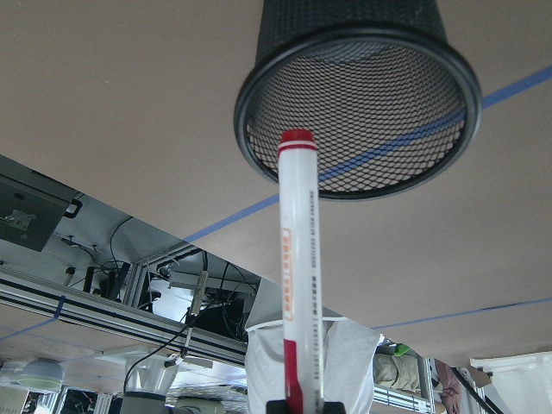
Along the viewing direction, how far away is point (419, 153)? Answer: 7.1 inches
From this vantage point, how far off is point (97, 187)? Answer: 15.3 inches
How far away from the viewer does point (256, 167) sit? Answer: 6.7 inches
Which lies at the greater depth: point (291, 60) or point (534, 213)? Answer: point (534, 213)
Tell me the distance from the viewpoint to point (127, 53). Answer: 10.0 inches
I want to know how far point (76, 62) is from the camera. Answer: 10.4 inches
